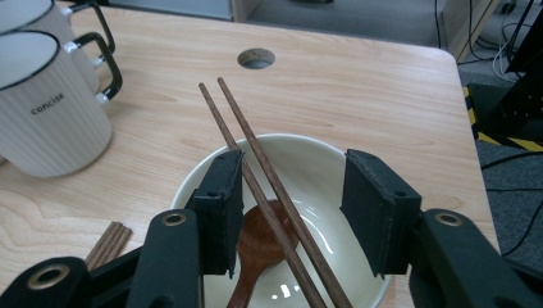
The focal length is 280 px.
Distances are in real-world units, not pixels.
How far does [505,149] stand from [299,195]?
1179mm

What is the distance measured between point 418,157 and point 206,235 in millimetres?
241

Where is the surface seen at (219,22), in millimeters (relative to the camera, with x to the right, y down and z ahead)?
(-79, -203, 429)

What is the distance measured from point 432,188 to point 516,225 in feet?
2.902

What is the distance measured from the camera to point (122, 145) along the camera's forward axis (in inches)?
10.82

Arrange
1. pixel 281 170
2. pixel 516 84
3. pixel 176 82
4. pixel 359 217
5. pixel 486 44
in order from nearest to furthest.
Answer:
pixel 359 217
pixel 281 170
pixel 176 82
pixel 516 84
pixel 486 44

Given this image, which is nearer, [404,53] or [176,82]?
[176,82]

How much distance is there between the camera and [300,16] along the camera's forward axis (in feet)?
5.429

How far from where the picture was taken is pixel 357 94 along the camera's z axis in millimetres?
316

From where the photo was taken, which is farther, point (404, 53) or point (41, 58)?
point (404, 53)

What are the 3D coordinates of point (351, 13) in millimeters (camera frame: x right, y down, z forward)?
(486, -839, 1658)

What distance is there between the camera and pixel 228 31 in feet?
1.344

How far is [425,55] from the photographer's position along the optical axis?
1.183 feet

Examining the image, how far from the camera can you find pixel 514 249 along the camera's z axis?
31.45 inches

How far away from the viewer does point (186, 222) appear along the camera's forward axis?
0.067 metres

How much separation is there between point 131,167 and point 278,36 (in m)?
0.268

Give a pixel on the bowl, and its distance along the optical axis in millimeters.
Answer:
[320, 164], 186 millimeters

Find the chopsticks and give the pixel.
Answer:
(268, 170)

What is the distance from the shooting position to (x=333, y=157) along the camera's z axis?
178 mm
